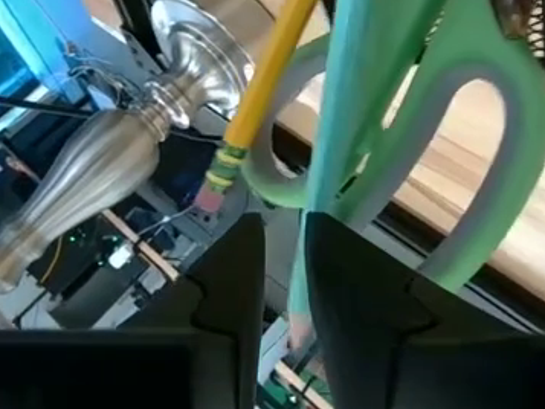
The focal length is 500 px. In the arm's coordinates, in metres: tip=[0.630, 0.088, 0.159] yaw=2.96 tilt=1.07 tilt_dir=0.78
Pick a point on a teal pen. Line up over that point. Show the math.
Teal pen: pixel (327, 162)
Spot straight below the gripper: (335, 189)
Gap right in the picture ≈ -0.006 m
Gap up in the picture ≈ 0.003 m
Picture right, in the arm's axes = (cos(yaw), sin(yaw)) = (cos(2.96), sin(2.96)) = (-0.984, 0.181)
Picture up, in the arm's axes = (-sin(yaw), cos(yaw)) = (-0.181, -0.984)
Move = gap right × picture right + gap up × picture up = -0.006 × (-0.984, 0.181) + 0.003 × (-0.181, -0.984) = (0.005, -0.004) m
Target = tip + move = (0.630, 0.088) + (0.005, -0.004) = (0.635, 0.084) m
Distance to move = √(0.005² + (-0.004)²) = 0.006 m
Lined up before the move (within 0.02 m)? 0.006 < 0.02, so yes
